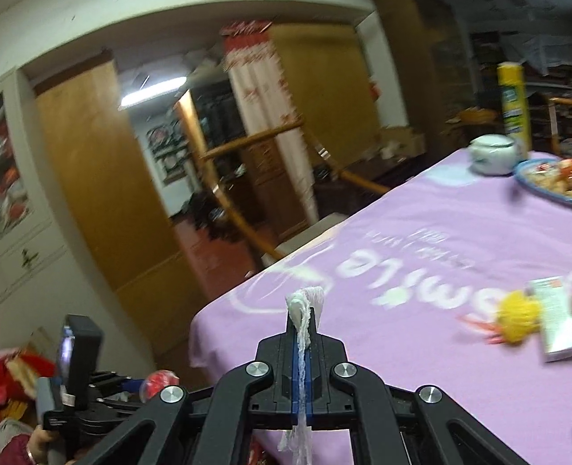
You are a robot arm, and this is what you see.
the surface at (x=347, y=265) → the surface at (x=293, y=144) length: 170 cm.
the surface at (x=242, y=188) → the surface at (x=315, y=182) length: 164 cm.
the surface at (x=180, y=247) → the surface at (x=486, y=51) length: 559 cm.
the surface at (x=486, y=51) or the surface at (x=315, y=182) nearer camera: The surface at (x=315, y=182).
